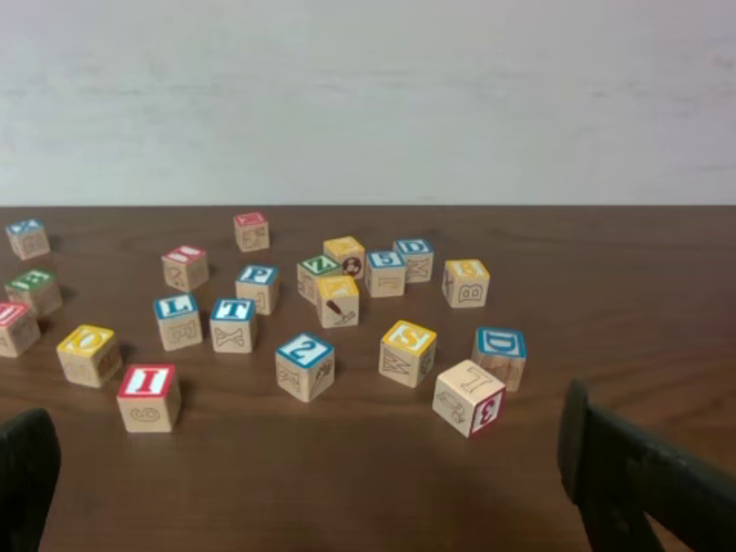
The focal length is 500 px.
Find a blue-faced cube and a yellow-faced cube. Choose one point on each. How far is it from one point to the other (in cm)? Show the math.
Blue-faced cube: at (233, 313), depth ≈ 37.5 cm
Yellow-faced cube: at (407, 354), depth ≈ 33.7 cm
Offset in the image plane ≈ 12.5 cm
Depth offset = 37.5 − 33.7 = 3.8 cm
Straight-line distance = √(offset in the image plane² + depth offset²) = √(12.5² + 3.8²) = 13.1 cm
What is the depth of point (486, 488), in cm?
27.9
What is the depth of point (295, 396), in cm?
34.2
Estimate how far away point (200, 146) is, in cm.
59.6
